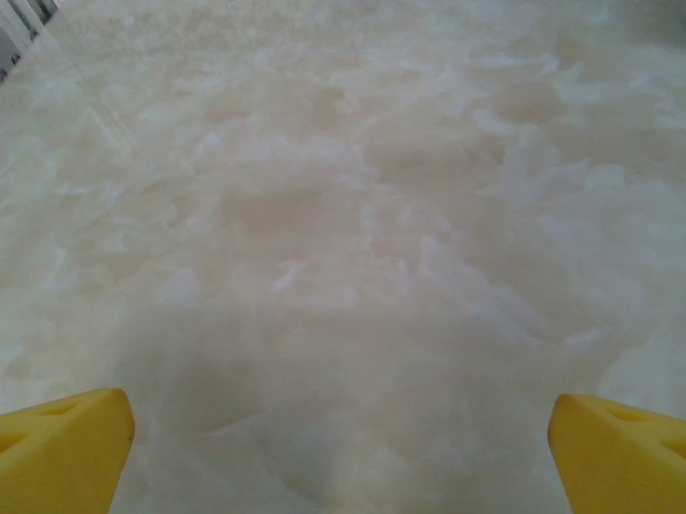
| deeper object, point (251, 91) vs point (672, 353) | point (251, 91) |
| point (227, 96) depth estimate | 26 cm |
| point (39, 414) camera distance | 8 cm |
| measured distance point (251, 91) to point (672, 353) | 25 cm |
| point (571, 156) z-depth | 20 cm |
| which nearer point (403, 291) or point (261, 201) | point (403, 291) |
